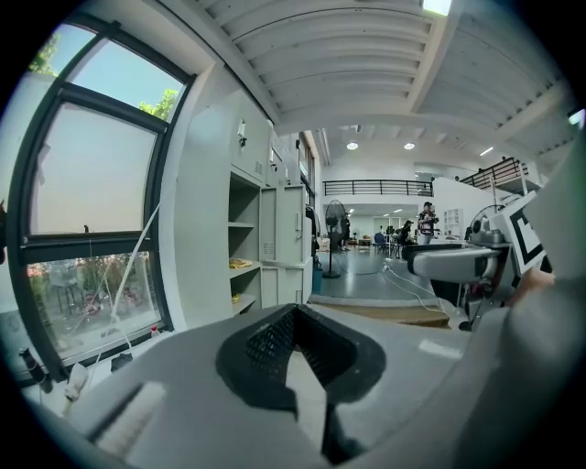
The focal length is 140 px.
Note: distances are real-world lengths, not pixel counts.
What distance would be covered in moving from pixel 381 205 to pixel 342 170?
205.1 cm

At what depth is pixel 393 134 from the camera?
3.806 m

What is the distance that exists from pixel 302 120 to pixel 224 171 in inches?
69.49

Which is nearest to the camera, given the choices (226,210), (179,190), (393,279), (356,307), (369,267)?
(226,210)

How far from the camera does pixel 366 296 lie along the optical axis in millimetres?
1645

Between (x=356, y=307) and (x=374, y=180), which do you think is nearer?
(x=356, y=307)

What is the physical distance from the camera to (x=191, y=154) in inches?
22.52

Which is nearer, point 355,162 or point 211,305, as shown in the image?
point 211,305

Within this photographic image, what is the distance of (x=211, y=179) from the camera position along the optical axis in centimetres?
51.1

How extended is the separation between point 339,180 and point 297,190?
5.202m

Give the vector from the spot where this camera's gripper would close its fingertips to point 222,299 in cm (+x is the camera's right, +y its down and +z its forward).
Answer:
(-30.2, 21.3, 39.9)

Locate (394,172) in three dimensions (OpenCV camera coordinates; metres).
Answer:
(3.937, -2.489, 4.433)

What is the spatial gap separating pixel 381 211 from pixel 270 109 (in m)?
5.078

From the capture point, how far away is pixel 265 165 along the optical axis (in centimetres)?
75.6

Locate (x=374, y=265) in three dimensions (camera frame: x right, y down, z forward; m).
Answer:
(1.995, 0.724, 3.111)

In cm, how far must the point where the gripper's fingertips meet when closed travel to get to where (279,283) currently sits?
70.3

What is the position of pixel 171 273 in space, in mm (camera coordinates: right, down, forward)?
(-735, 226, 659)

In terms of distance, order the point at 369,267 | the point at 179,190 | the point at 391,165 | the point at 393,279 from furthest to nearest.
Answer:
the point at 391,165
the point at 369,267
the point at 393,279
the point at 179,190

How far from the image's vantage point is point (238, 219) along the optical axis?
81.9cm

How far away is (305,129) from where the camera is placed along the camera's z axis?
1729 millimetres

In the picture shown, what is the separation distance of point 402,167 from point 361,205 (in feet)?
7.772

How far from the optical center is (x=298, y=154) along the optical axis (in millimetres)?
2809

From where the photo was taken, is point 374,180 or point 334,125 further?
point 374,180

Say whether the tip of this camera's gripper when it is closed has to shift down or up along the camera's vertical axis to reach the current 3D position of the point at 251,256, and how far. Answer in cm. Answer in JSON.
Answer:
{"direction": "down", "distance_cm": 7.1}

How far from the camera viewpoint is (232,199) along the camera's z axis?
0.833 m

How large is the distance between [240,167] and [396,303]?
2.137 metres

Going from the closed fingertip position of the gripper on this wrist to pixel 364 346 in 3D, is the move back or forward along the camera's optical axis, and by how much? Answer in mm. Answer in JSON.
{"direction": "back", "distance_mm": 65}
